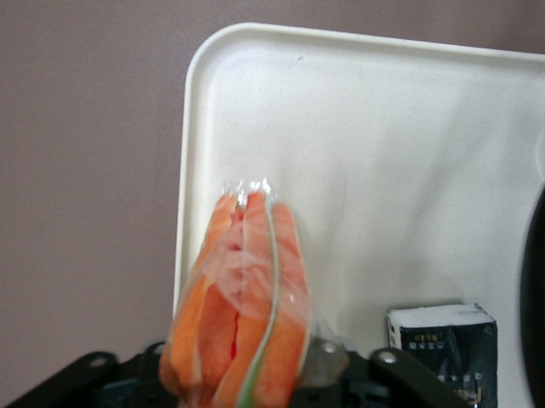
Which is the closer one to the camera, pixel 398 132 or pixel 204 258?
pixel 204 258

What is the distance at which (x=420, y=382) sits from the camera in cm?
8.8

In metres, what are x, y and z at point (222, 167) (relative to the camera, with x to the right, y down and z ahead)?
(-0.030, -0.021, 0.187)

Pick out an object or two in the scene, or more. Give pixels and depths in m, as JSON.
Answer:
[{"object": "tray", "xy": [204, 59], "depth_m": 0.177}]

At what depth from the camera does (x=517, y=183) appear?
18.5cm

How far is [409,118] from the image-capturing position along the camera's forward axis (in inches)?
7.09

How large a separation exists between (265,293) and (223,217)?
5.6cm

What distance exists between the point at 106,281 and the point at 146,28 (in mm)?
153

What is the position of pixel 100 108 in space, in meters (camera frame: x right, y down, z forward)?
(-0.101, -0.055, 0.187)

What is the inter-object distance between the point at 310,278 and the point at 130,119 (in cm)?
14.0

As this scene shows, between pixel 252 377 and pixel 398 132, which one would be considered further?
pixel 398 132

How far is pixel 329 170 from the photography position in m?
0.186

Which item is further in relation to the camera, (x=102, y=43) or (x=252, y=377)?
(x=102, y=43)

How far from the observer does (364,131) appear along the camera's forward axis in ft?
0.597

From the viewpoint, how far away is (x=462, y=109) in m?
0.178

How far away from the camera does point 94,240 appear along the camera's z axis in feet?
0.660

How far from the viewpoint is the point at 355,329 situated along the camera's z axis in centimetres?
20.3

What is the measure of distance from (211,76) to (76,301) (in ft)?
0.540
